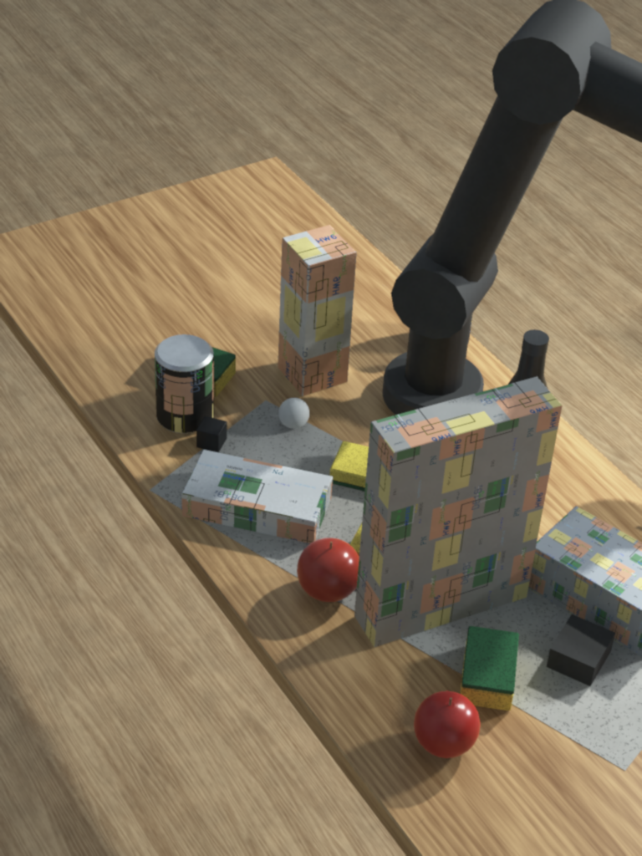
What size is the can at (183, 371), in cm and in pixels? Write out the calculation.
Actual size ~ 12.7 cm
Opposite edges: (183, 334), (183, 433)
Apparent size = 433 - 334 = 99 px
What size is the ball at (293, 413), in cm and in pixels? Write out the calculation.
Actual size ~ 3.9 cm
Opposite edges: (293, 398), (293, 428)
Apparent size = 428 - 398 = 30 px
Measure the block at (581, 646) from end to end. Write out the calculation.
Actual size ~ 6.7 cm
Opposite edges: (568, 676), (592, 623)
Apparent size = sqrt((592 - 568)**2 + (676 - 623)**2) = 58 px
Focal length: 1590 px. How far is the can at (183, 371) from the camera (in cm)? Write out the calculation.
Distance from the camera = focal length * actual size / apparent size = 1590 * 12.7 / 99 = 204.0 cm
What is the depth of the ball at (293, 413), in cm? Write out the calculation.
Distance from the camera = focal length * actual size / apparent size = 1590 * 3.9 / 30 = 206.7 cm
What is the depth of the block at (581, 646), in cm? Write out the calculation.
Distance from the camera = focal length * actual size / apparent size = 1590 * 6.7 / 58 = 183.7 cm
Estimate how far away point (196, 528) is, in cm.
191.1
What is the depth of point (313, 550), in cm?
180.1
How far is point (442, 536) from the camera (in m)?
1.71
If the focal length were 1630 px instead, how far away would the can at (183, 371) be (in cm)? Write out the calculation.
Distance from the camera = focal length * actual size / apparent size = 1630 * 12.7 / 99 = 209.1 cm
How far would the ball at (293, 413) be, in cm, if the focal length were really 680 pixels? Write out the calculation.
Distance from the camera = focal length * actual size / apparent size = 680 * 3.9 / 30 = 88.4 cm
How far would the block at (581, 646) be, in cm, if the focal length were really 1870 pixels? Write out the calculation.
Distance from the camera = focal length * actual size / apparent size = 1870 * 6.7 / 58 = 216.0 cm
